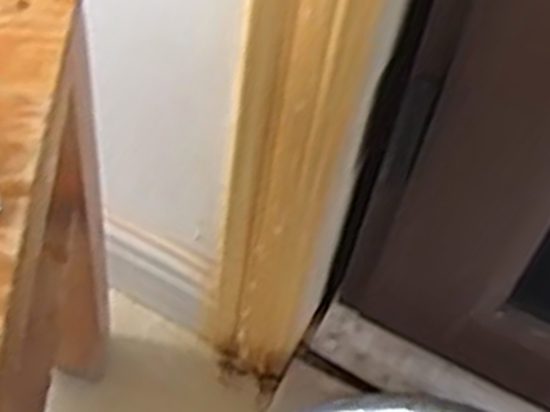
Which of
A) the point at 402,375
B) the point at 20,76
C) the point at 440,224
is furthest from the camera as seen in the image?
the point at 402,375

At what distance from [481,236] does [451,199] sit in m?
0.033

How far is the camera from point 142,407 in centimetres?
80.5

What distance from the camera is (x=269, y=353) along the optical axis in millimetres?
796

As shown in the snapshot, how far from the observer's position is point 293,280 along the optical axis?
699 mm

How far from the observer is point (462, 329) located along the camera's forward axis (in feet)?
2.362

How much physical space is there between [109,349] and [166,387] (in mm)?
54

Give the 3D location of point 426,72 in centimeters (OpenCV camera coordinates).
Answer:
(7.8, -7.0, 56.0)

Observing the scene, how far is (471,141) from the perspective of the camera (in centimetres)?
58.0

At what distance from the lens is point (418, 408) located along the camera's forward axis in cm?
71.2

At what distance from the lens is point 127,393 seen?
81.0cm

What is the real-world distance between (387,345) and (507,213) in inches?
8.41

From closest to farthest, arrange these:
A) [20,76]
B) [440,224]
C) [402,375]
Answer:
[20,76]
[440,224]
[402,375]

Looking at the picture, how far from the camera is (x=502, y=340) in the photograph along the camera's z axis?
719 mm

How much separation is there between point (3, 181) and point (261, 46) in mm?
208

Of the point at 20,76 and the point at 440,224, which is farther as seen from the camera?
the point at 440,224

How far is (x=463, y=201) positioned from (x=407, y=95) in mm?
80

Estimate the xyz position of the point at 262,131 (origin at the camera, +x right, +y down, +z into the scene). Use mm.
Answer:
(-7, -41, 572)

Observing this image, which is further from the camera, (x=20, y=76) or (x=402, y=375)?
(x=402, y=375)

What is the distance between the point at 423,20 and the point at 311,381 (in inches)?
13.27

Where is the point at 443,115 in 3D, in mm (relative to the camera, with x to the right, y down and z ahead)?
(89, -49, 573)

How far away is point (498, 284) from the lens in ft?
2.187

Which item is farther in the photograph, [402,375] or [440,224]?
[402,375]
